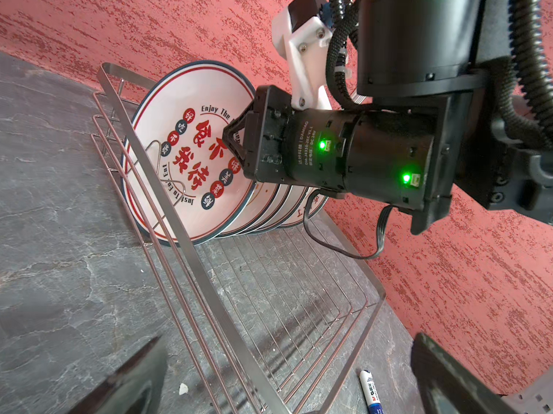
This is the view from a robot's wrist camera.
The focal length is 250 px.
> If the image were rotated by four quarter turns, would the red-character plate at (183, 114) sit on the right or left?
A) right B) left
B) left
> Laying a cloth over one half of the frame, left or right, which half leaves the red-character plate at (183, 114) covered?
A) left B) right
A) left
